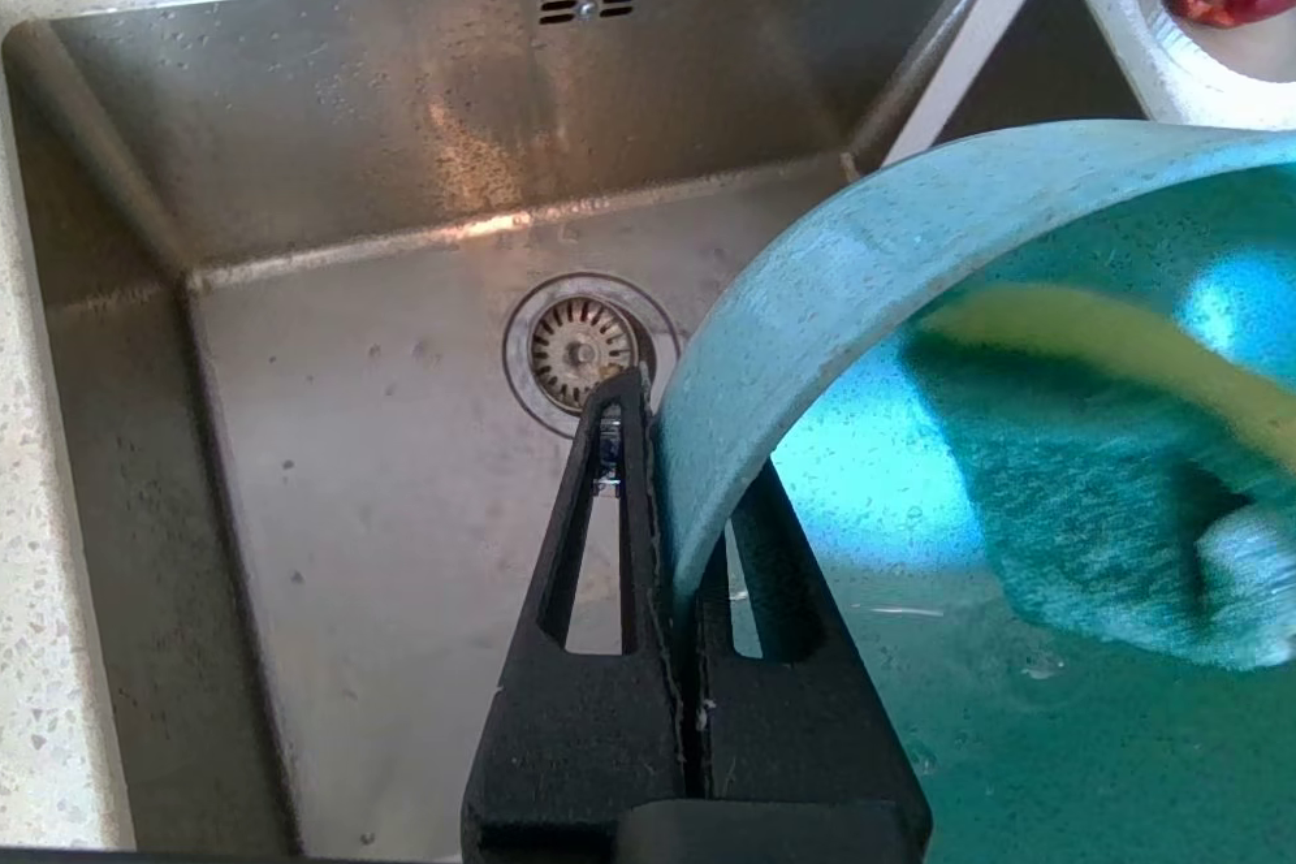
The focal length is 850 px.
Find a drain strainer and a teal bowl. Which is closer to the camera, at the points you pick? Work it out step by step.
Drain strainer: at (583, 331), depth ≈ 55.4 cm
Teal bowl: at (1126, 767), depth ≈ 15.1 cm
Compare the depths: 15.1 < 55.4
Answer: teal bowl
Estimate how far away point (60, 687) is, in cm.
26.5
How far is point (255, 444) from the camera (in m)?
0.508
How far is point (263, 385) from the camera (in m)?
0.515
